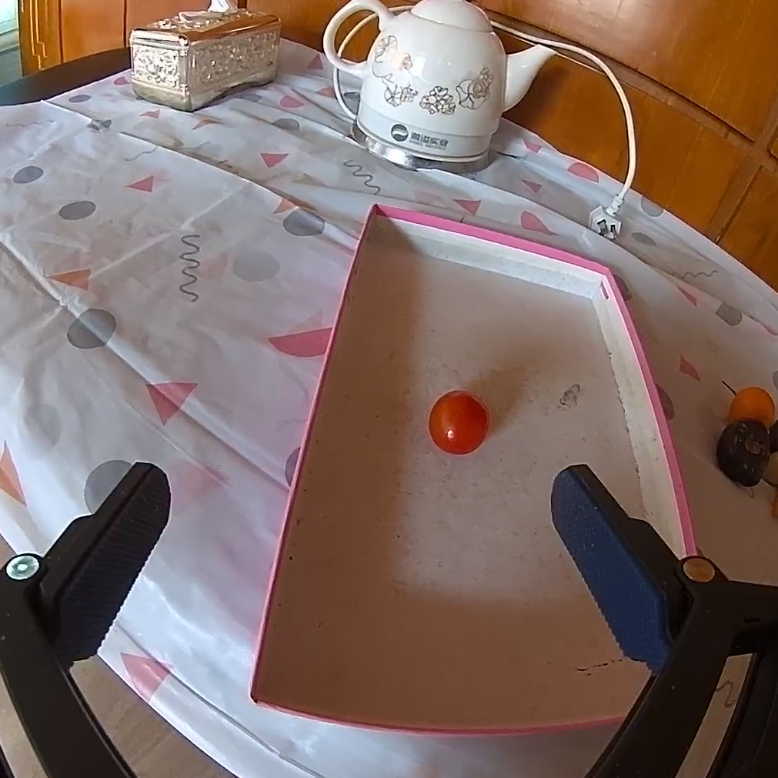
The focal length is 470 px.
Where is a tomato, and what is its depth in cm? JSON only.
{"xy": [458, 422], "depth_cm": 20.8}
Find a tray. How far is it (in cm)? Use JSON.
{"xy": [637, 365], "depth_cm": 25.7}
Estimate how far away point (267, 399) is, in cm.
22.8
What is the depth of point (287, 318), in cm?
27.1
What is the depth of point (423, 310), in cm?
29.0
